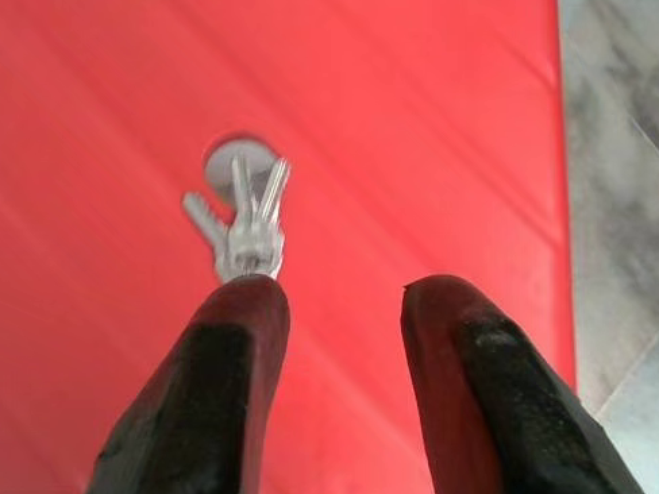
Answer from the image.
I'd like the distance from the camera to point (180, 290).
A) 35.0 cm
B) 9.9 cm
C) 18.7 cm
C
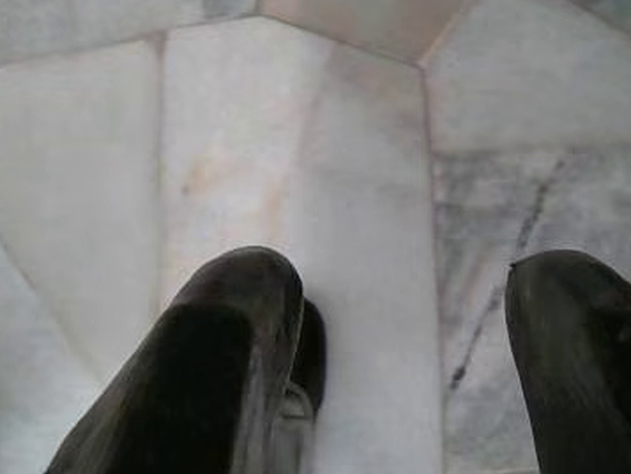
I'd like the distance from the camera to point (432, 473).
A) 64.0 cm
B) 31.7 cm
A
